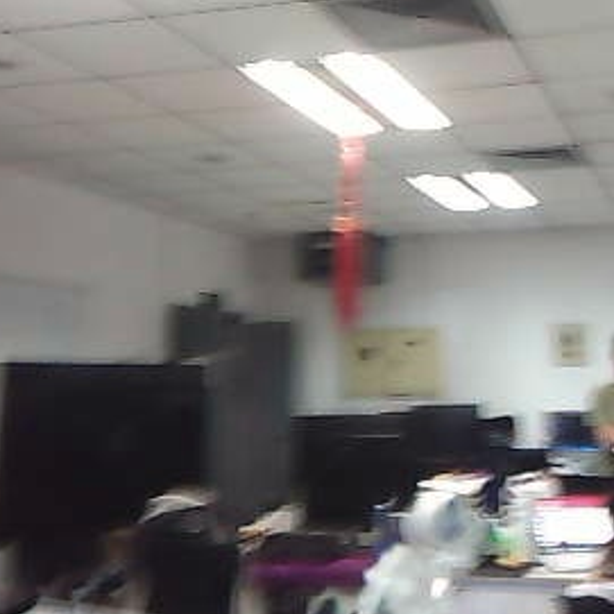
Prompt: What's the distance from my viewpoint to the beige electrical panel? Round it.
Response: In this image, the depth of the beige electrical panel is roughly 766 centimetres.

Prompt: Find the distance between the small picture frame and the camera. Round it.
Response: From where the picture was taken, the small picture frame is about 737 centimetres away.

